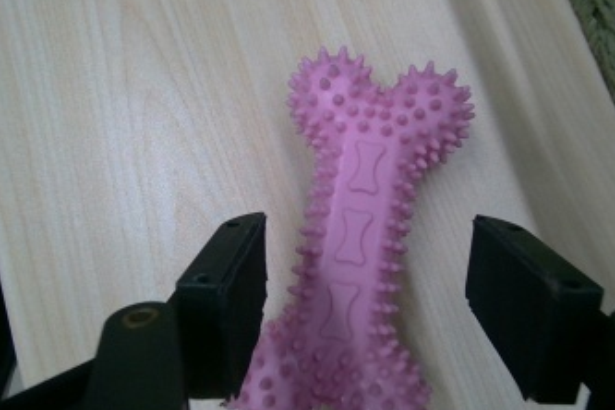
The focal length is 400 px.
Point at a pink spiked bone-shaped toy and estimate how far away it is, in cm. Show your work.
Pixel: (333, 361)
Edges: (330, 406), (375, 86)
Size in pixels = sqrt((375 - 330)^2 + (406 - 86)^2) = 323 px
Actual size: about 9.3 cm
Distance = focal length * actual size / size in pixels = 400 * 9.3 / 323 = 11.5 cm
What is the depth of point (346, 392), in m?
0.107
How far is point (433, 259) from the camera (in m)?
0.140
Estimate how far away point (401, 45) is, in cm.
15.2
